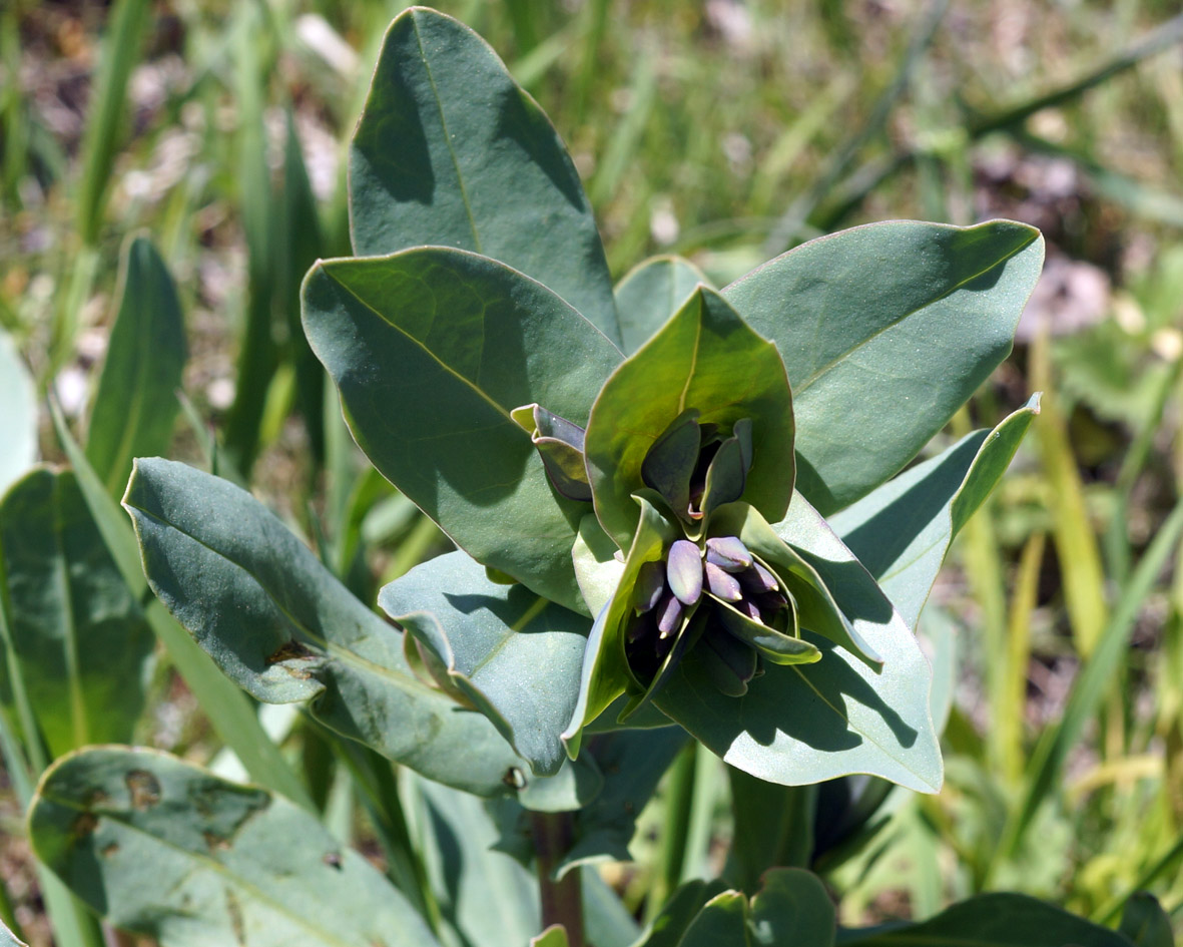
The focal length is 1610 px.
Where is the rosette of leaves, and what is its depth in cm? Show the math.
Location: (652, 441)
Edges: (351, 174), (936, 737)
Size in pixels = √((936 − 351)² + (737 − 174)²) = 812 px
Real size ≈ 11.8 cm
Depth = focal length × real size / size in pixels = 1610 × 11.8 / 812 = 23.4 cm
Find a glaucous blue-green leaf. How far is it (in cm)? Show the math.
Location: (298, 628)
Edges: (130, 487), (499, 792)
Size in pixels = √((499 − 130)² + (792 − 487)²) = 479 px
Real size ≈ 7.1 cm
Depth = focal length × real size / size in pixels = 1610 × 7.1 / 479 = 23.9 cm
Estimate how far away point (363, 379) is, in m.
0.224
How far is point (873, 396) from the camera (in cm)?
24.1
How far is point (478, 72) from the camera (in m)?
0.245
